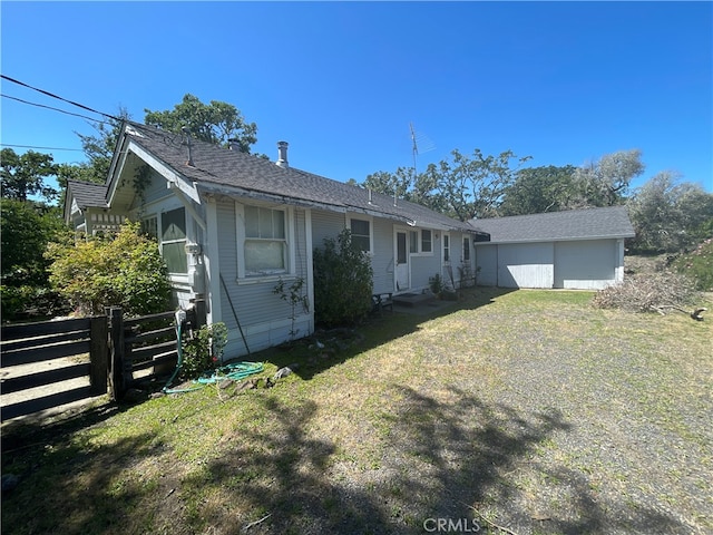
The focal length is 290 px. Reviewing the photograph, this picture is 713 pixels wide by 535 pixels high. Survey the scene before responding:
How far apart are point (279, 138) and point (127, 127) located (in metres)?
4.94

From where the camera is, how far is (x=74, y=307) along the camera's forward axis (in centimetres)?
912

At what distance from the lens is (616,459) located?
2508 mm

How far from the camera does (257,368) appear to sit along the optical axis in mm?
4688

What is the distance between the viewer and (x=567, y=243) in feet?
46.0

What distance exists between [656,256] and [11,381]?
99.9 feet

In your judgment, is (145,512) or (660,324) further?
(660,324)

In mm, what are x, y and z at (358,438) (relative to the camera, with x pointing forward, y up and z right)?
(2855, -1674, 16)

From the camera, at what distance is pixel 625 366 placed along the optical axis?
4.54m

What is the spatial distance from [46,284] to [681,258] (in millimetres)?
28978

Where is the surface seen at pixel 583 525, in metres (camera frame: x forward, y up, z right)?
(1.88, -1.66, 1.46)

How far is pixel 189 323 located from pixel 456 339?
5.01 metres

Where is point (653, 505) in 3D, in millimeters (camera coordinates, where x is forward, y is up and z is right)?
(2033, -1658, 2069)

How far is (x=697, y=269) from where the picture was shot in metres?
13.2

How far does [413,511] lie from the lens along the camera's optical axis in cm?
202

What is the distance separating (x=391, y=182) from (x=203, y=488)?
40.0 metres

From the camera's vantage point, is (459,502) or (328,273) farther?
(328,273)

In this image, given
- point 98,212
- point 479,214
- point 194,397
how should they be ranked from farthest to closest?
point 479,214 → point 98,212 → point 194,397

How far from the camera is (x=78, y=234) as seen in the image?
9.59 metres

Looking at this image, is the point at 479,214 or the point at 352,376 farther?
the point at 479,214

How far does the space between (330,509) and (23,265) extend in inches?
574

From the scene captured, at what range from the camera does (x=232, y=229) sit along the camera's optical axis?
17.1 feet

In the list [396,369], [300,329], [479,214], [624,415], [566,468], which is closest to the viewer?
[566,468]
